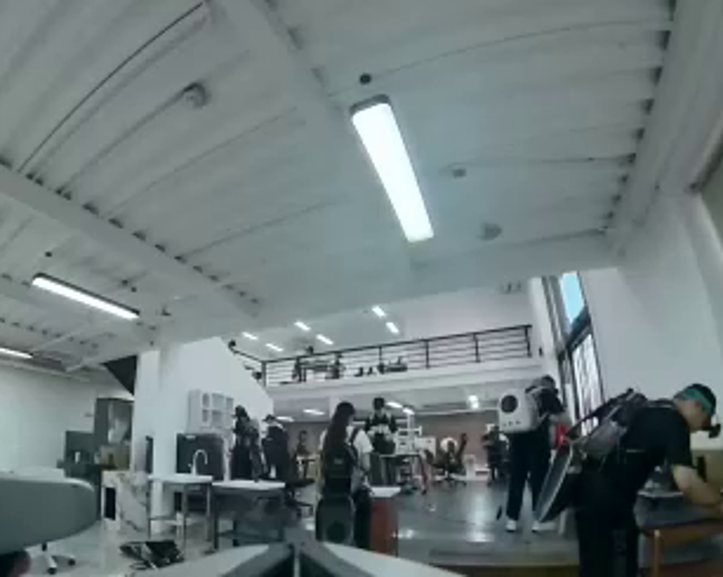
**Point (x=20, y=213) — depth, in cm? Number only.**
202.1

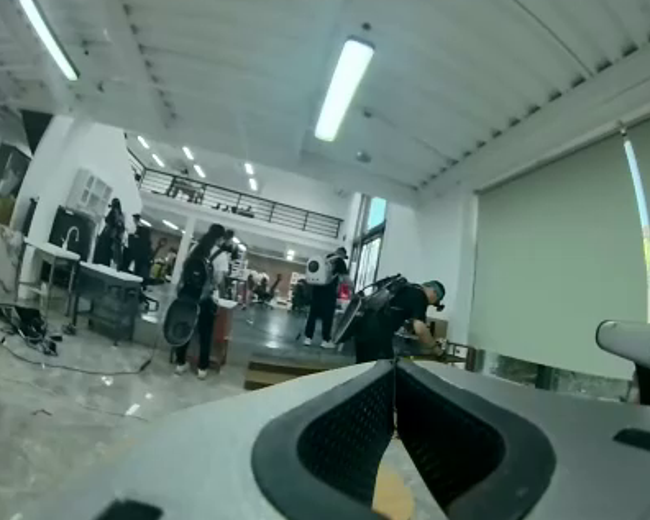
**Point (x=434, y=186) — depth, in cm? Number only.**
303.7

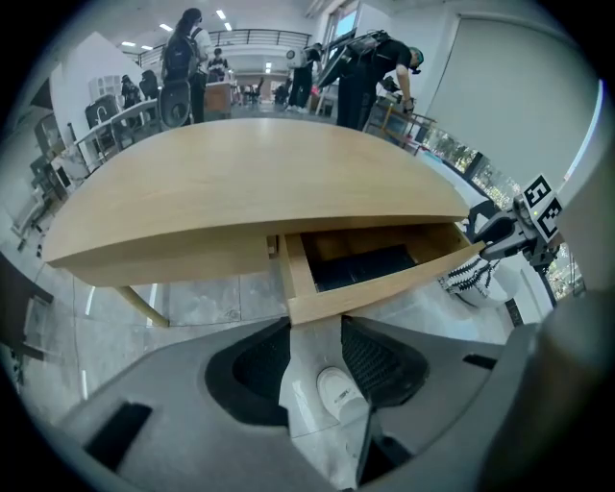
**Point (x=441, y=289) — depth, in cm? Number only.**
63.9

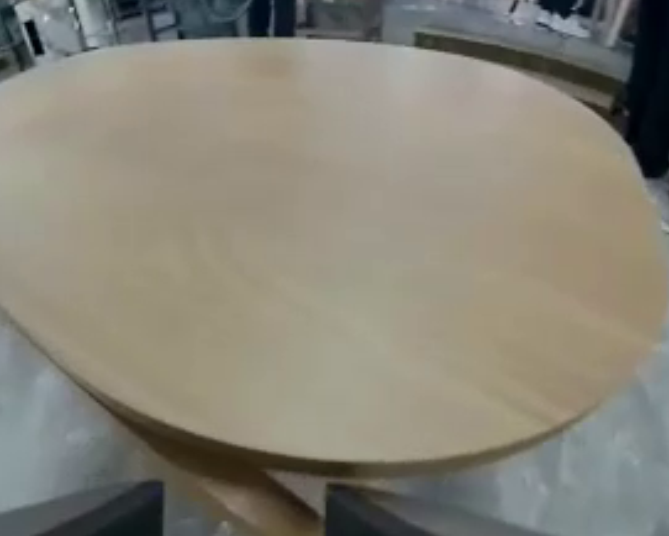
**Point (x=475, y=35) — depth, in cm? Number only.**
203.5

